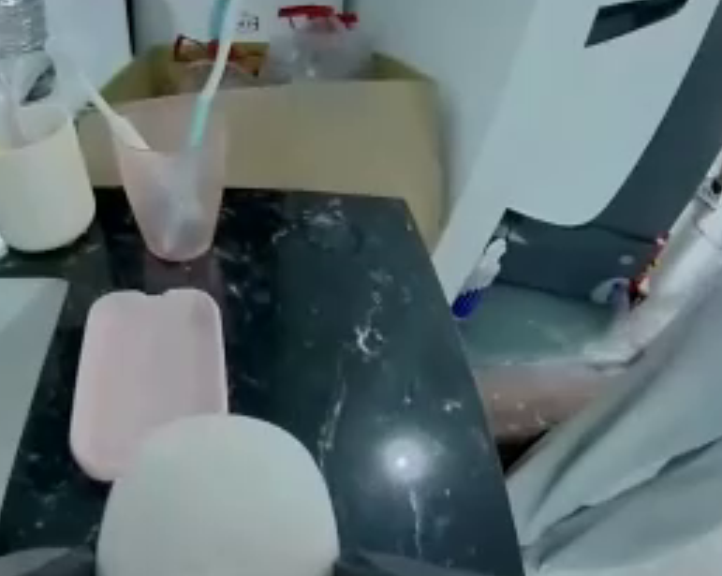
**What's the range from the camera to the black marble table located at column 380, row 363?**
287 mm

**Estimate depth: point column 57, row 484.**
169 mm

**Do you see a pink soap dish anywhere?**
Yes

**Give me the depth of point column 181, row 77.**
932 mm

